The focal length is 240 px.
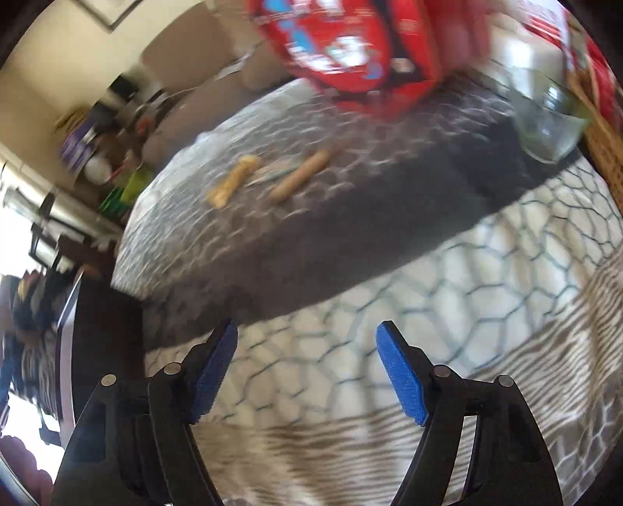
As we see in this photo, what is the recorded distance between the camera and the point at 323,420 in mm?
148

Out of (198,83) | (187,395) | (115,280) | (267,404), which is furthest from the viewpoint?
(198,83)

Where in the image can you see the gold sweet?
[233, 187]

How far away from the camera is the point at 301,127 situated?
30.7 cm

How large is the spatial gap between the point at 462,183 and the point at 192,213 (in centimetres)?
36.1

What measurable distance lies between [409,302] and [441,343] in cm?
3.8

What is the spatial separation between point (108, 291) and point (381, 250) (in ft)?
1.204

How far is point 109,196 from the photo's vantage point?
4.140 feet

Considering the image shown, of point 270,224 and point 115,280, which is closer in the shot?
point 270,224

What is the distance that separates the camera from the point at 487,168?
0.162 meters

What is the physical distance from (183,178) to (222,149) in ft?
0.355

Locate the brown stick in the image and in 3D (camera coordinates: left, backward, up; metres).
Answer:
(300,180), at (0.007, -0.249, 0.084)

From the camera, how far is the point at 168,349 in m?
0.253

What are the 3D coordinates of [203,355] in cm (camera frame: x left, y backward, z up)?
(4.0, -8.1, -3.8)

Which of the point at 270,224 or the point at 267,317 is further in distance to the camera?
the point at 270,224

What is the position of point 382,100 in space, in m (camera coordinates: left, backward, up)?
(-0.083, -0.210, 0.172)

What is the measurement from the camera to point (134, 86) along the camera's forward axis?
1.007 m

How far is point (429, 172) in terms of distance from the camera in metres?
0.190

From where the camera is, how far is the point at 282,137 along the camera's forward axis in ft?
1.040

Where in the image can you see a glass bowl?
[549,116]

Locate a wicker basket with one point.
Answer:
(599, 128)
